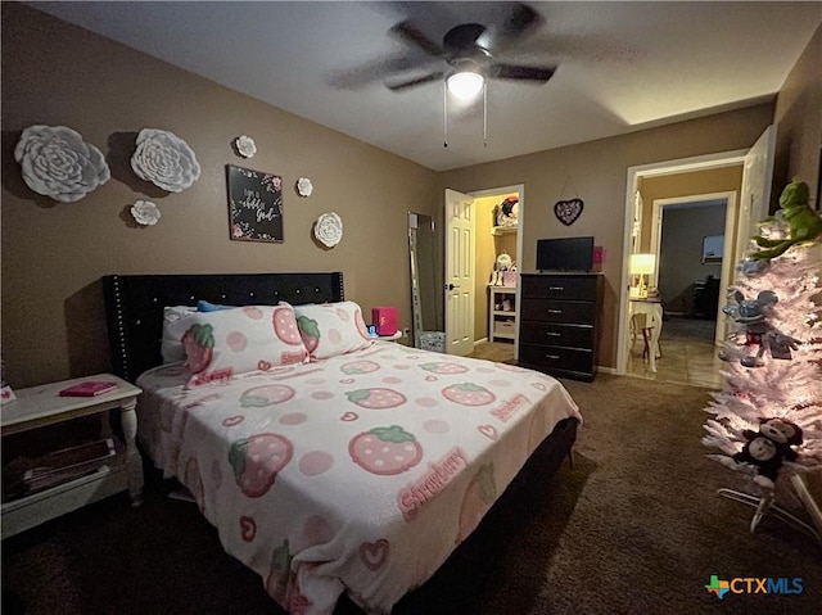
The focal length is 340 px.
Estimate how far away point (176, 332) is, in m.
2.06
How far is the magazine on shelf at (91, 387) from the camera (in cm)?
164.7
